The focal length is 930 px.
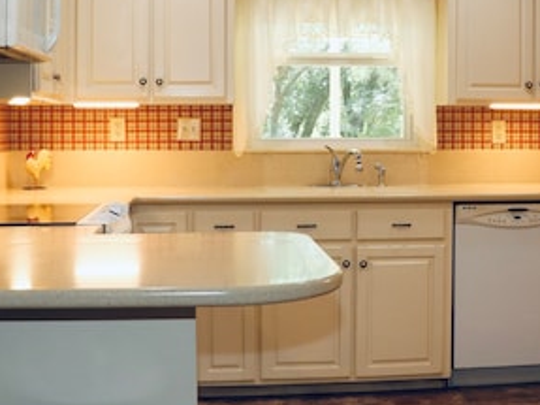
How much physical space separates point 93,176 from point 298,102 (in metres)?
1.07

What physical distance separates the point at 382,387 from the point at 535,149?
148cm

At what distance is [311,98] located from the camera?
4729mm

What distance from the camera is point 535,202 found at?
4193 millimetres

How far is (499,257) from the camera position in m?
4.20

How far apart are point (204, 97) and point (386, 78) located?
1010 mm

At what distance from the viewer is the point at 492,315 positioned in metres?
4.22

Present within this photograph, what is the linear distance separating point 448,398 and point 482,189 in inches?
39.1

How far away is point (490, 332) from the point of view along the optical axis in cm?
423

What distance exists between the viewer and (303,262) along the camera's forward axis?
191 cm

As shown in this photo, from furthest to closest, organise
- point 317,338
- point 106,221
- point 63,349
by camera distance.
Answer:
point 317,338 > point 106,221 > point 63,349

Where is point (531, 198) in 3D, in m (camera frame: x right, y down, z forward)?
(1.19, -0.01, 4.17)

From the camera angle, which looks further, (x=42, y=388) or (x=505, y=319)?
(x=505, y=319)

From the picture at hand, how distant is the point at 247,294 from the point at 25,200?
2.43 m

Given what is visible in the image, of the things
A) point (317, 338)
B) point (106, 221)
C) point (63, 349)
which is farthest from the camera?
point (317, 338)

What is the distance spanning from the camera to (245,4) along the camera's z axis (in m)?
4.57

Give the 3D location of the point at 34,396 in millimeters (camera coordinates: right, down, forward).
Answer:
(-487, 402, 2035)

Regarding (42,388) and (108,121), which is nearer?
(42,388)

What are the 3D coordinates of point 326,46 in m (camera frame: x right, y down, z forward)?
(0.28, -0.79, 4.65)

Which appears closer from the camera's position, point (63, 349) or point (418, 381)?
point (63, 349)

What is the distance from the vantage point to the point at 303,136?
473 centimetres

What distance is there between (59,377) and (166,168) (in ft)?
8.65

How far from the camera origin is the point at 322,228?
4121 millimetres
